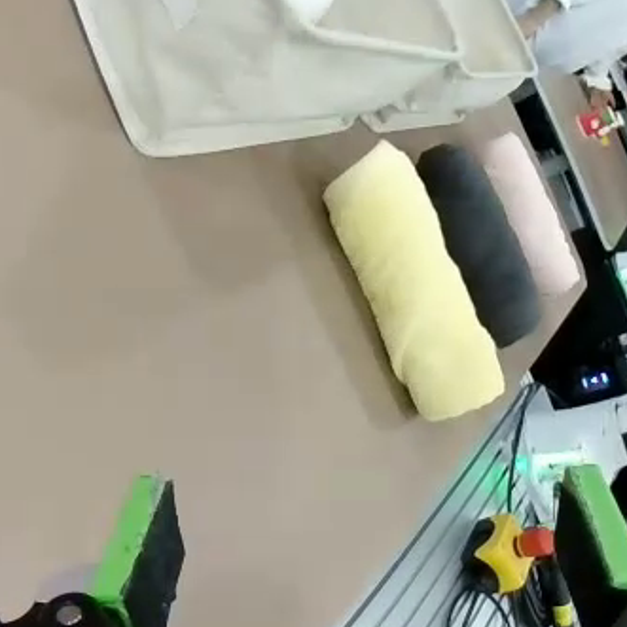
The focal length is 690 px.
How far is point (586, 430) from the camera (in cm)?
102.3
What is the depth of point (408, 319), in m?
0.526
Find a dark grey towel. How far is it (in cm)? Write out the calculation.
Location: (483, 245)
Edges: (439, 147), (523, 335)
Size in the image = sqrt((523 - 439)^2 + (335 - 147)^2) = 206 px
True size: about 20.5 cm
Depth = focal length * true size / size in the image = 690 * 20.5 / 206 = 68.7 cm
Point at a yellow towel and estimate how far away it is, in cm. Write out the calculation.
Location: (383, 216)
Edges: (357, 164), (467, 411)
Size in the image = sqrt((467 - 357)^2 + (411 - 164)^2) = 270 px
True size: about 21.0 cm
Depth = focal length * true size / size in the image = 690 * 21.0 / 270 = 53.7 cm
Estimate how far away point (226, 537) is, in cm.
36.7
